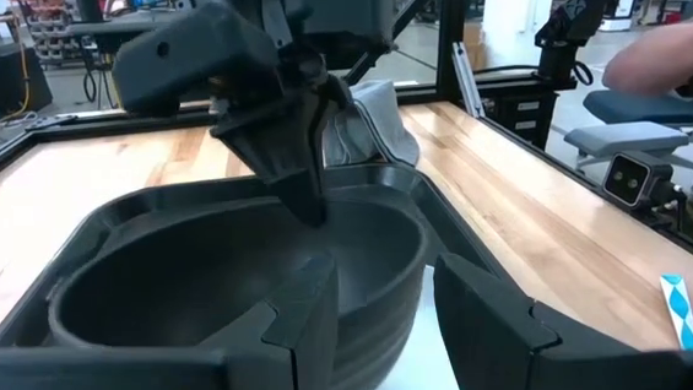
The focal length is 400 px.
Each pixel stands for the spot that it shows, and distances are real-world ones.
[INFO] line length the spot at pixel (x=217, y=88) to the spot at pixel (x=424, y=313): 20.4 centimeters
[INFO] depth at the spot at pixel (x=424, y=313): 28.3 centimeters
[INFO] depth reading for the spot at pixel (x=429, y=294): 30.0 centimeters
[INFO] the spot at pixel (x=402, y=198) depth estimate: 44.1 centimeters
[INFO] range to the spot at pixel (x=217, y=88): 17.5 centimeters
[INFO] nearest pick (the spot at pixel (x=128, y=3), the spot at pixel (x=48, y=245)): the spot at pixel (x=48, y=245)
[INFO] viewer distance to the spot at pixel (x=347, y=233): 23.9 centimeters
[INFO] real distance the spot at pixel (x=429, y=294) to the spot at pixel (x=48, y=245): 37.0 centimeters
